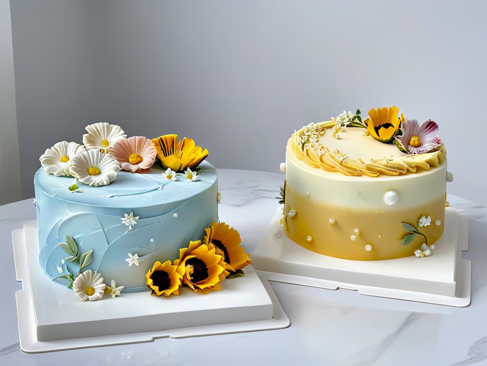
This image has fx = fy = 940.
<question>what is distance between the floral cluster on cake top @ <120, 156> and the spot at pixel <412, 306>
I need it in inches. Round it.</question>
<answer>12 in.</answer>
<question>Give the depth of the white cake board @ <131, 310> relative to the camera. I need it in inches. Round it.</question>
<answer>32 in.</answer>
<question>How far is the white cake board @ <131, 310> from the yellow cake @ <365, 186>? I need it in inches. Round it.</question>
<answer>10 in.</answer>
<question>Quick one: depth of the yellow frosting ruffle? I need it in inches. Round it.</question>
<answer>35 in.</answer>
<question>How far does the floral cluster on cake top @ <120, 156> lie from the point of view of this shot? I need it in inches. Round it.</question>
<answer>36 in.</answer>
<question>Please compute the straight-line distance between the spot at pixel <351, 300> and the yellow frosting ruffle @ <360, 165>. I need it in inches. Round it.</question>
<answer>5 in.</answer>
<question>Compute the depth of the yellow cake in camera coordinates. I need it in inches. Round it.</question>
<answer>35 in.</answer>
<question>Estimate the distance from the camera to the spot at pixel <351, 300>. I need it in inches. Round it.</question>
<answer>34 in.</answer>
